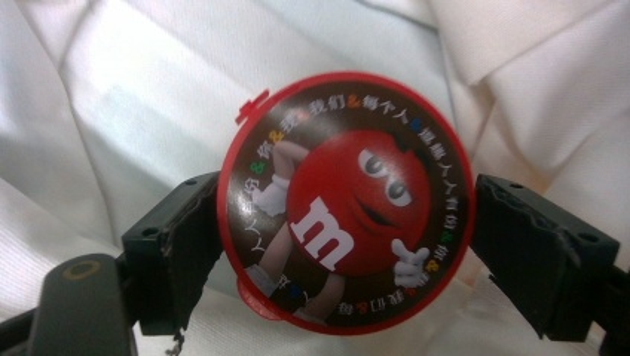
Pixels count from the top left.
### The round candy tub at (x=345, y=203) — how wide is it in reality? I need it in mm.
66 mm

